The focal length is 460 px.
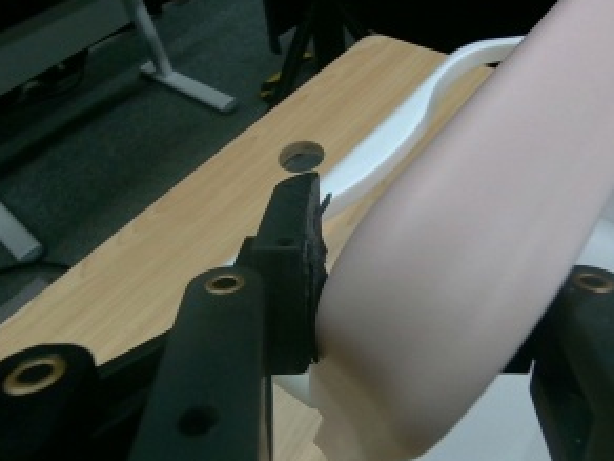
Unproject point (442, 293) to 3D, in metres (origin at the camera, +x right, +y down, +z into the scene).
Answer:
(0.020, 0.009, 0.066)

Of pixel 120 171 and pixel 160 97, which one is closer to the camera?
pixel 120 171

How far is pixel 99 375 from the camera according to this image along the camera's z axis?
0.235ft

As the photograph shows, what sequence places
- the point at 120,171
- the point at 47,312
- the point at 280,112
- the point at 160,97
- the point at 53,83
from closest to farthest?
1. the point at 47,312
2. the point at 280,112
3. the point at 120,171
4. the point at 160,97
5. the point at 53,83

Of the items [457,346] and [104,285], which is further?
[104,285]

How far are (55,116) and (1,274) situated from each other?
736 mm

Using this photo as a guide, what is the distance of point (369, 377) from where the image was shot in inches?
2.88

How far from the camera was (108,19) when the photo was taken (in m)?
1.682

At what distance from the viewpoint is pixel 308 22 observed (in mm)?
1445

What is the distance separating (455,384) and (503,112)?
46 millimetres

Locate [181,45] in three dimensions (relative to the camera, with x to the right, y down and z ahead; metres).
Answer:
(-0.548, -0.820, 2.068)

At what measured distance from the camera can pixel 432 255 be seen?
0.068 m

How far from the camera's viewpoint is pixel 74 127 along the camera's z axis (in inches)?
70.02

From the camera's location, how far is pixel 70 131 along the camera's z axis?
176.3 cm

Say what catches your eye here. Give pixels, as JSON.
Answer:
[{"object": "white handle", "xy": [413, 129]}]

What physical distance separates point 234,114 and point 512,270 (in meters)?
1.713

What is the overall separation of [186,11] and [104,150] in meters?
1.016

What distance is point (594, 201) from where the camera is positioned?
6.8 cm
